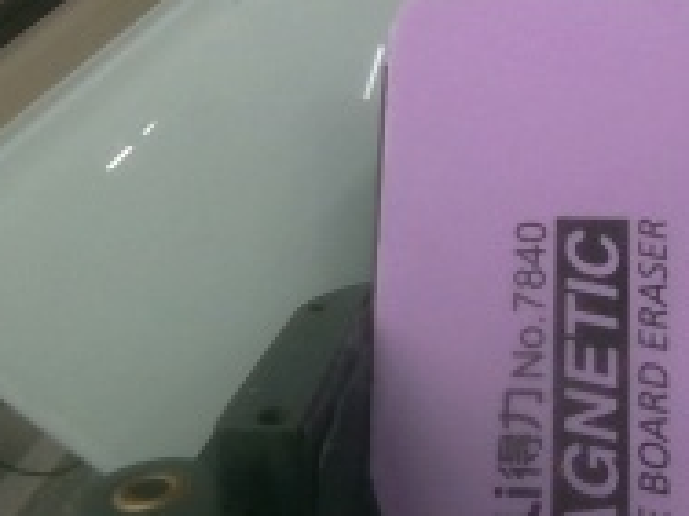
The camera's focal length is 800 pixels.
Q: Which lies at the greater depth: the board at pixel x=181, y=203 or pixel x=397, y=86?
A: board at pixel x=181, y=203
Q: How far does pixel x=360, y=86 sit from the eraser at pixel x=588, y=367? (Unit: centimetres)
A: 7
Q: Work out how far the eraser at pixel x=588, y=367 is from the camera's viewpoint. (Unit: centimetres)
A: 7
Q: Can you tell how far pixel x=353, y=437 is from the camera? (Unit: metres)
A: 0.07
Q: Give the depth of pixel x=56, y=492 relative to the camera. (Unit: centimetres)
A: 155
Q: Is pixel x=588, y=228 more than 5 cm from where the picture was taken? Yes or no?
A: Yes
